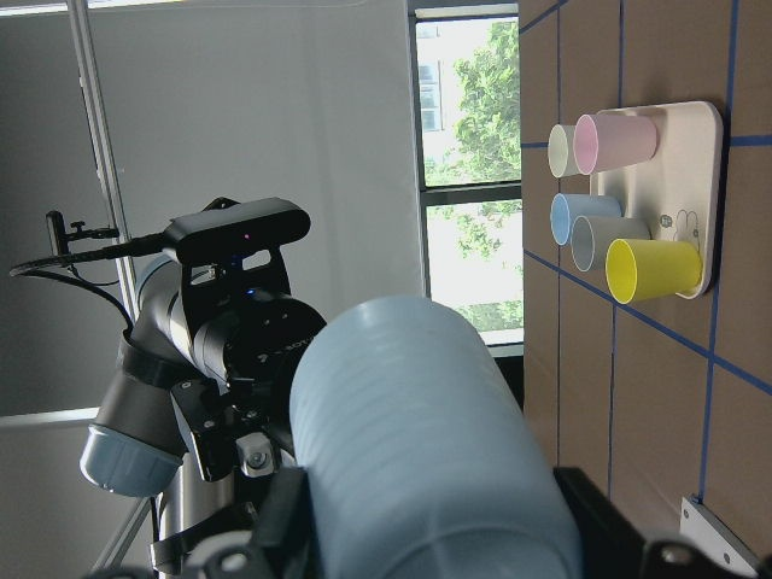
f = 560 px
(1) What depth would a depth sensor at the camera report for the cup near <644, 268>? Say it as you would aloud.
Solution: sixty-two centimetres
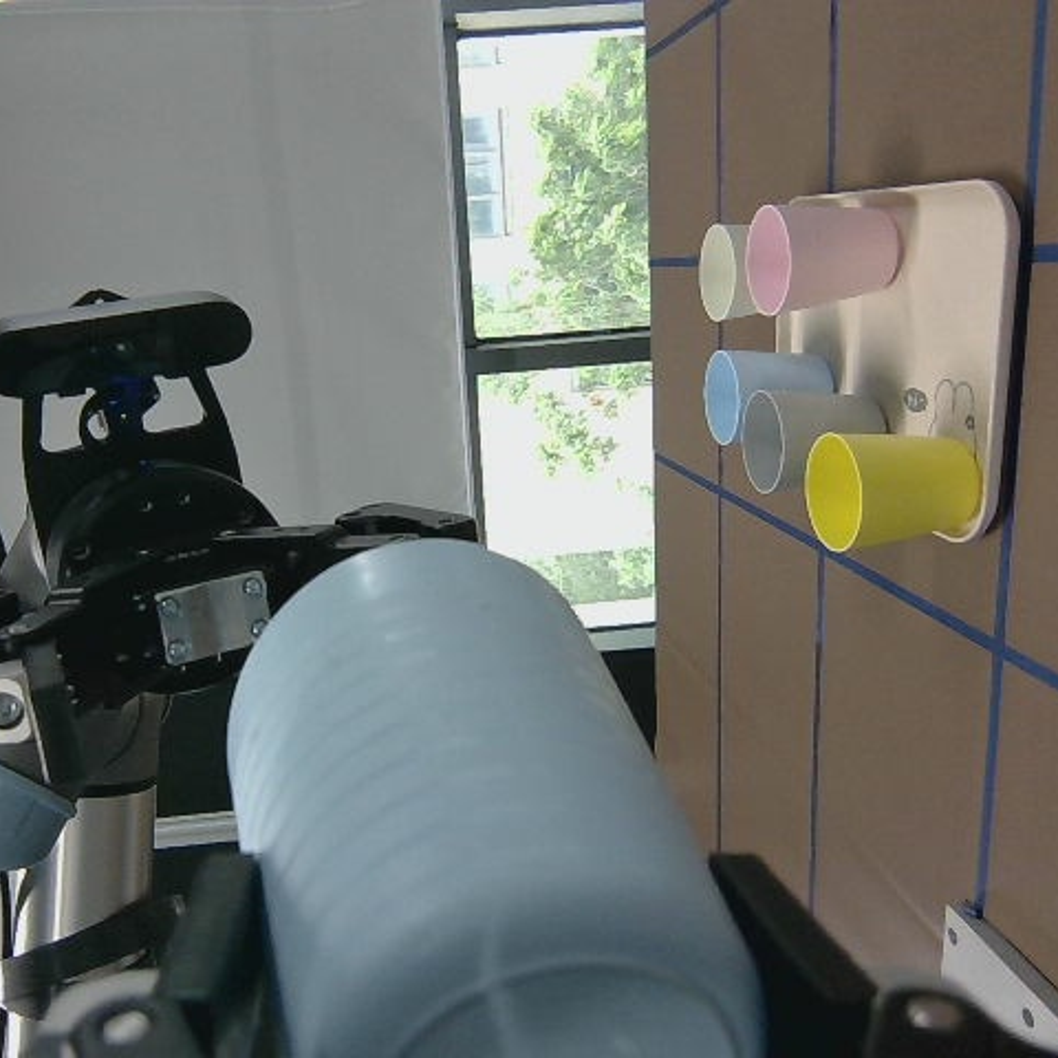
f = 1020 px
(2) What depth would a depth sensor at the camera report for the cup near <876, 486>? Say it as you would aloud.
Solution: sixty-one centimetres
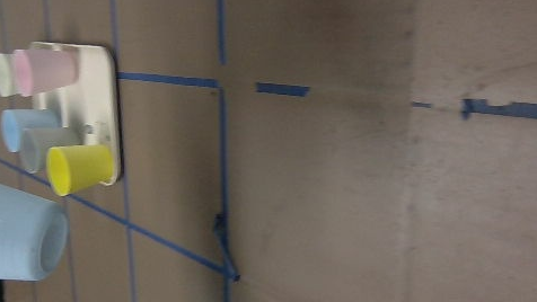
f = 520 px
(3) What depth would a depth sensor at the camera report for the cup near <77, 168>? Say it as you would aloud.
Solution: seventy-eight centimetres
